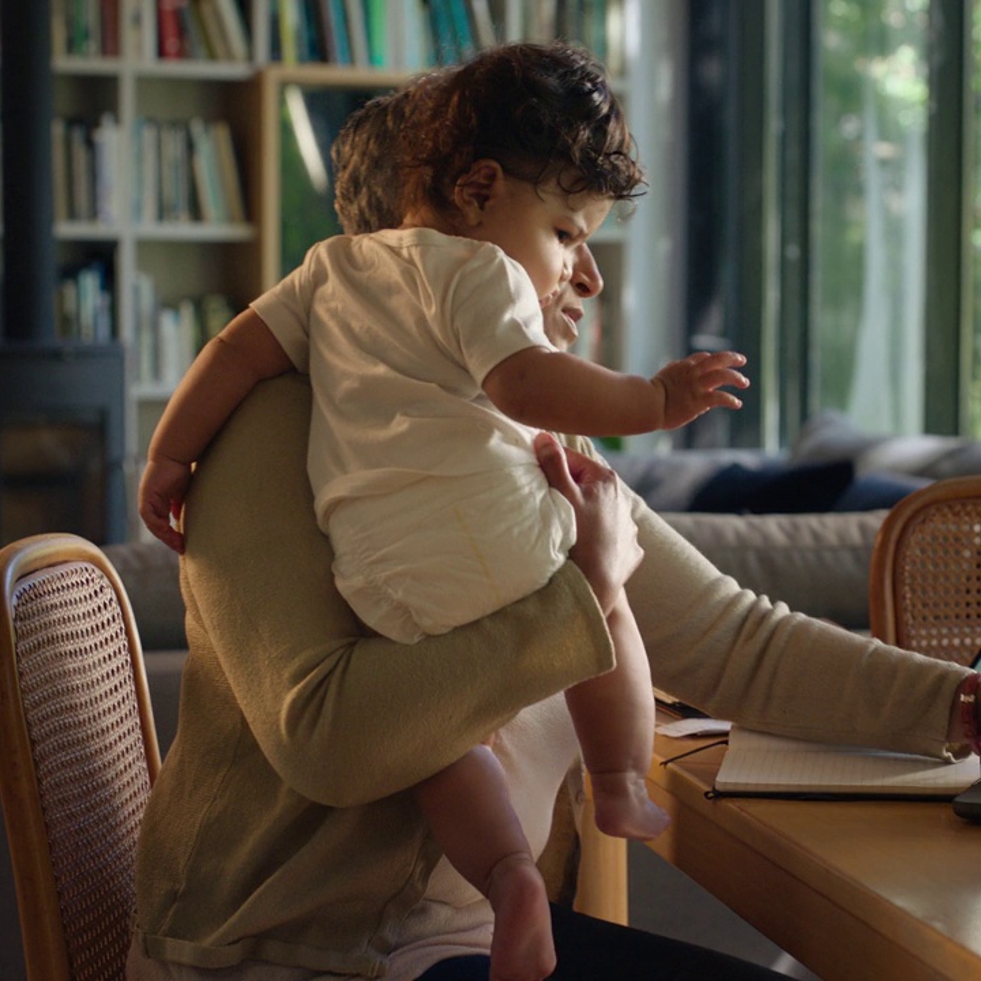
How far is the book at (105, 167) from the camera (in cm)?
586.7
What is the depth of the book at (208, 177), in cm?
600.8
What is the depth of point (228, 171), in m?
6.059
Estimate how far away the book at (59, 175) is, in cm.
583.6
